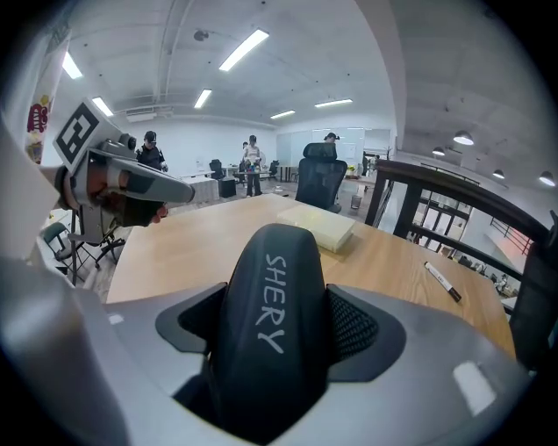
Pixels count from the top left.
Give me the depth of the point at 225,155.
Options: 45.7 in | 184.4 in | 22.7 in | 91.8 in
184.4 in
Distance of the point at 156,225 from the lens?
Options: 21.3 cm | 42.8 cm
42.8 cm
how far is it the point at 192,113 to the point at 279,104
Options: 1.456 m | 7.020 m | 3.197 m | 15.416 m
3.197 m
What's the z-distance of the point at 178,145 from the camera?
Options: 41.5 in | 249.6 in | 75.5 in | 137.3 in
137.3 in
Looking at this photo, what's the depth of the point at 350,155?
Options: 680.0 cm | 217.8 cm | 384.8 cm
384.8 cm
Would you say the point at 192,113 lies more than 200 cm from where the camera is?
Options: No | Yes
Yes
